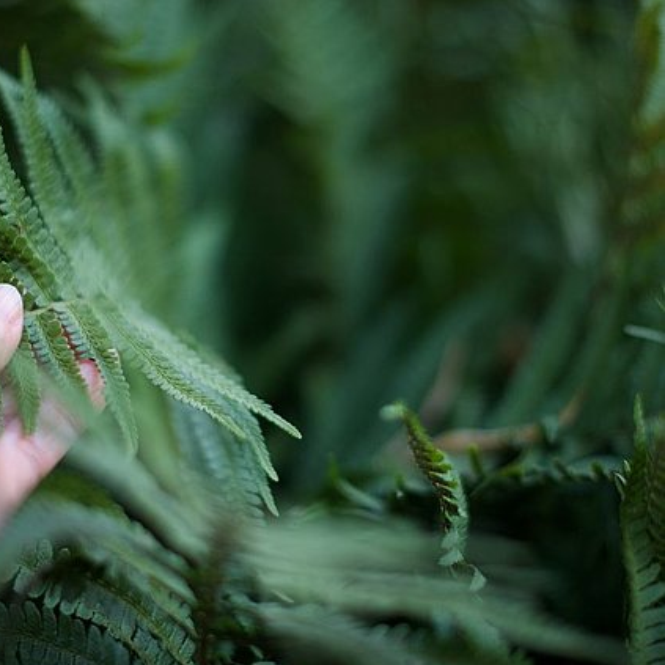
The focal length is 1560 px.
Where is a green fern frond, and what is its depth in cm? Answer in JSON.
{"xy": [442, 491], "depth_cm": 43.7}
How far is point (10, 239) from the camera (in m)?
0.437
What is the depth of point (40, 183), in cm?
48.0
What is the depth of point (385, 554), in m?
0.420
